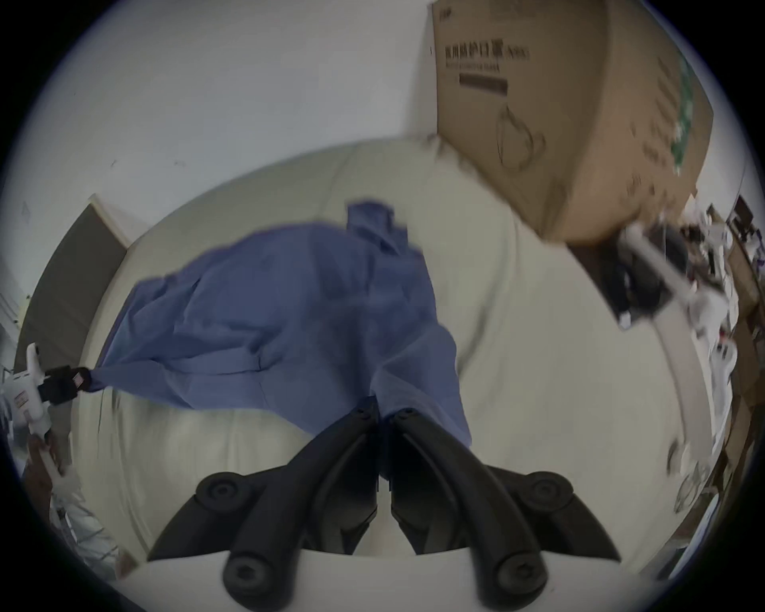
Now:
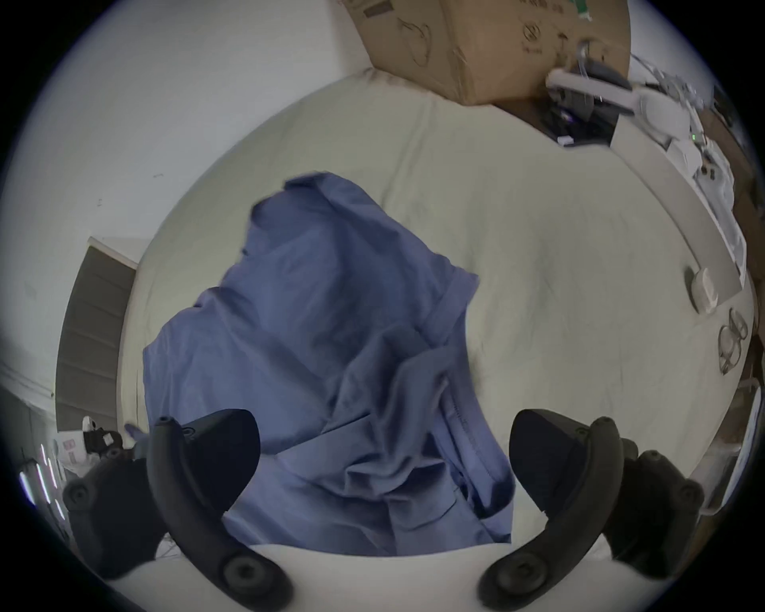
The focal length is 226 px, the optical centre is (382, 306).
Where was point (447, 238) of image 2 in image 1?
[504, 451]
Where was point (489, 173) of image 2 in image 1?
[562, 364]
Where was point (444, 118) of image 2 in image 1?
[525, 249]
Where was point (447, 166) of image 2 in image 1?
[525, 341]
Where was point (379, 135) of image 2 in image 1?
[449, 247]
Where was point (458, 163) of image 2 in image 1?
[535, 340]
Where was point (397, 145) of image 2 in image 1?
[471, 277]
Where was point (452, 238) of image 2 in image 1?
[508, 452]
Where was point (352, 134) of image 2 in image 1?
[413, 224]
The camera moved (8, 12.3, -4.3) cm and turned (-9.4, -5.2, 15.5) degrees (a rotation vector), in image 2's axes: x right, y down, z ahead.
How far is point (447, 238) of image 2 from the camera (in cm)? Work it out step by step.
In image 1: (504, 451)
Lens distortion: too large to triangulate
Depth by eye: about 19.0 cm
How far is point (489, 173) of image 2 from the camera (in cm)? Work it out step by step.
In image 1: (562, 364)
Lens distortion: too large to triangulate
Depth by eye: about 20.0 cm
